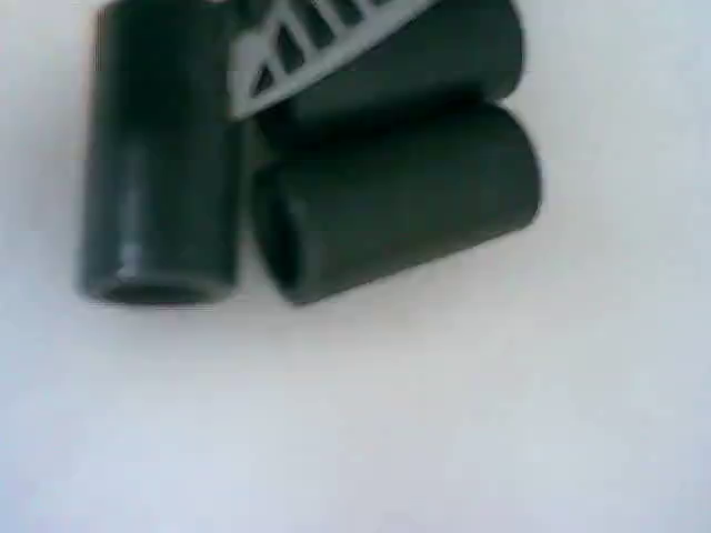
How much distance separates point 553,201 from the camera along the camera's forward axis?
0.482 ft

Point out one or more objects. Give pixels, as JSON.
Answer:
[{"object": "sleeves", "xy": [394, 212]}]
